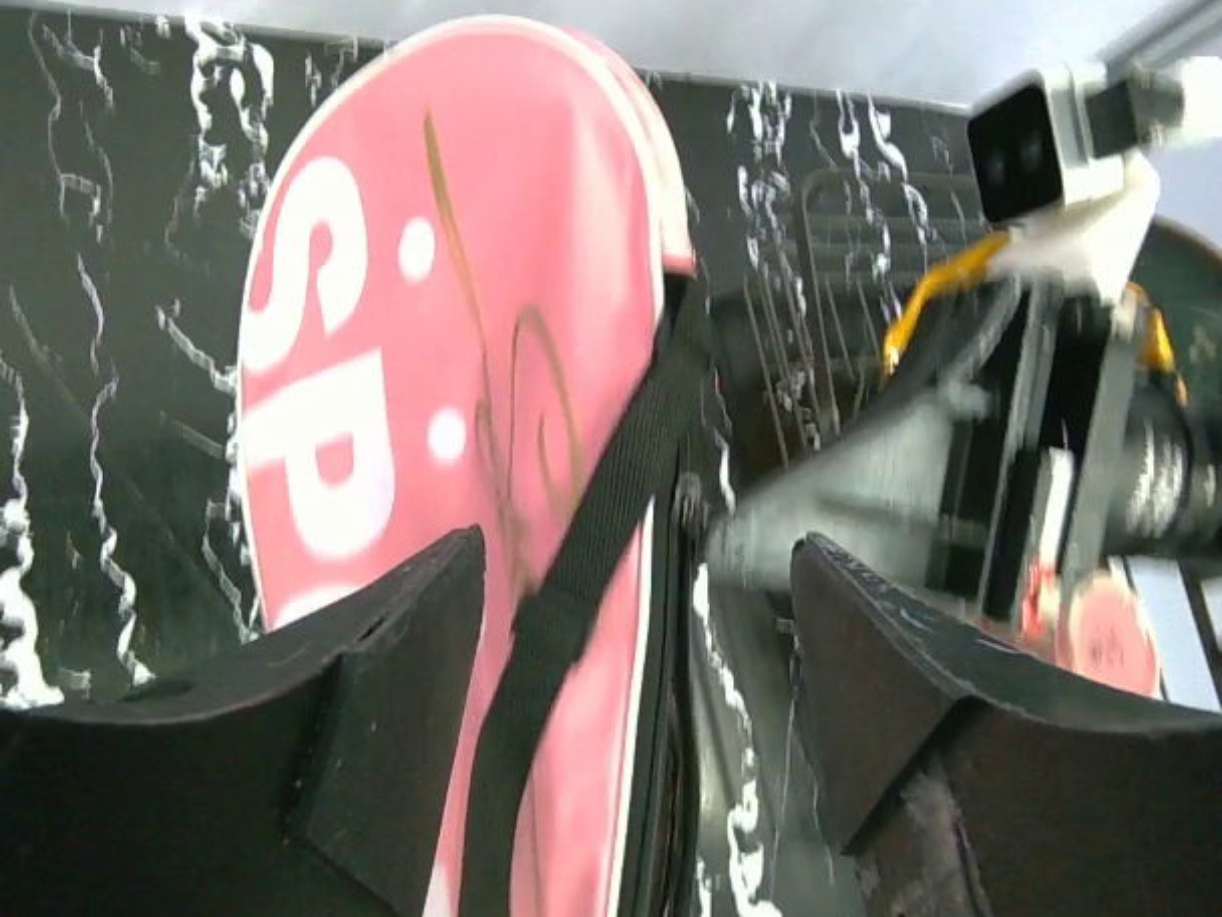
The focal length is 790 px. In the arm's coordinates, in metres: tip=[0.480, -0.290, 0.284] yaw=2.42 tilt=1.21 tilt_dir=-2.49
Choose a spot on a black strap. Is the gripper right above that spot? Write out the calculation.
Black strap: pixel (555, 618)
Going straight down, the gripper lands at: (387, 630)
Offset right in the picture ~ 0.017 m
Offset up in the picture ~ -0.006 m
Picture right, in the arm's axes = (cos(yaw), sin(yaw)) = (cos(2.42), sin(2.42)) = (-0.751, 0.661)
Picture up, in the arm's axes = (-sin(yaw), cos(yaw)) = (-0.661, -0.751)
Move = offset right * picture right + offset up * picture up = 0.017 * (-0.751, 0.661) + (-0.006) * (-0.661, -0.751) = (-0.009, 0.016) m
New position = tip + move = (0.480, -0.290) + (-0.009, 0.016) = (0.471, -0.274) m
Distance to move = sqrt((-0.009)**2 + 0.016**2) = 0.018 m
Lined up (within 0.02 m)? 0.018 < 0.02, so yes
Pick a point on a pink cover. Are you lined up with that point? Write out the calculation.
Pink cover: pixel (497, 316)
Going straight down, the gripper lands at: (387, 630)
Offset right in the picture ~ -0.003 m
Offset up in the picture ~ 0.090 m
Picture right, in the arm's axes = (cos(yaw), sin(yaw)) = (cos(2.42), sin(2.42)) = (-0.751, 0.661)
Picture up, in the arm's axes = (-sin(yaw), cos(yaw)) = (-0.661, -0.751)
Move = offset right * picture right + offset up * picture up = -0.003 * (-0.751, 0.661) + 0.090 * (-0.661, -0.751) = (-0.057, -0.070) m
New position = tip + move = (0.480, -0.290) + (-0.057, -0.070) = (0.423, -0.360) m
Distance to move = sqrt((-0.057)**2 + (-0.070)**2) = 0.090 m
Lined up (within 0.02 m)? 0.090 >= 0.02, so no
